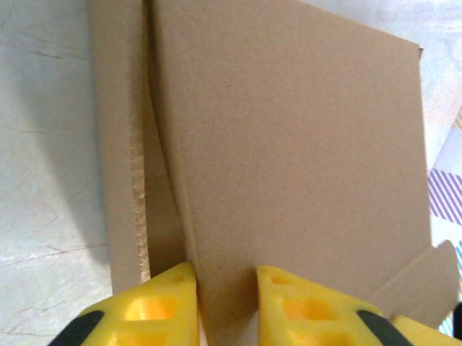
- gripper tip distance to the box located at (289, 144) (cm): 5.7
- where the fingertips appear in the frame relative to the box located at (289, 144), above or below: below
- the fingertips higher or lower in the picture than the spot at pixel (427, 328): higher
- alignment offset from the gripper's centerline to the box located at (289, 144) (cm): right 2.4; up 3.3
